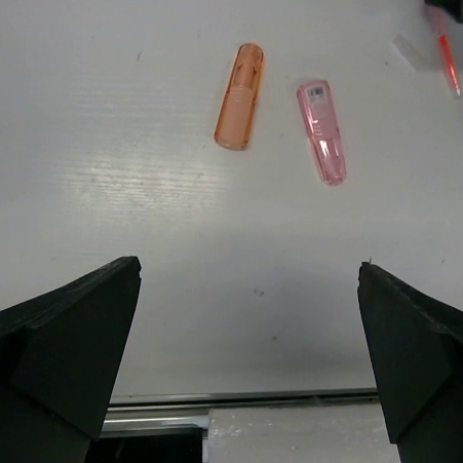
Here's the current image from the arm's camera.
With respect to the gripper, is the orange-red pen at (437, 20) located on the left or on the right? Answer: Pretty sure it's right.
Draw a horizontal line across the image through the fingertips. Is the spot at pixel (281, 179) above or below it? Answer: The spot at pixel (281, 179) appears above the fingertips in the image.
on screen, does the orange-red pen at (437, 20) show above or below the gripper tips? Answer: In the picture, the orange-red pen at (437, 20) is above the gripper tips.
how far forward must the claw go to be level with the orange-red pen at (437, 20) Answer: Around 10.9 inches to go.
